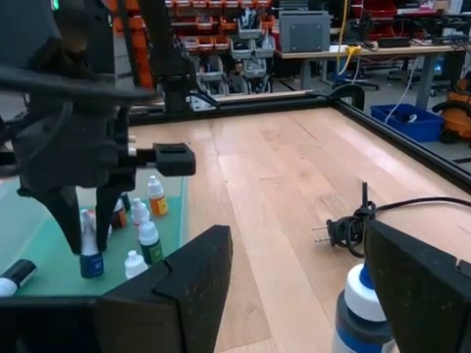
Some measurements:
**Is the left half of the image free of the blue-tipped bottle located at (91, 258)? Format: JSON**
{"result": "no"}

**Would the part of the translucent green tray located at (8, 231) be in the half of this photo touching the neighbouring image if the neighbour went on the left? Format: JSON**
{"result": "yes"}

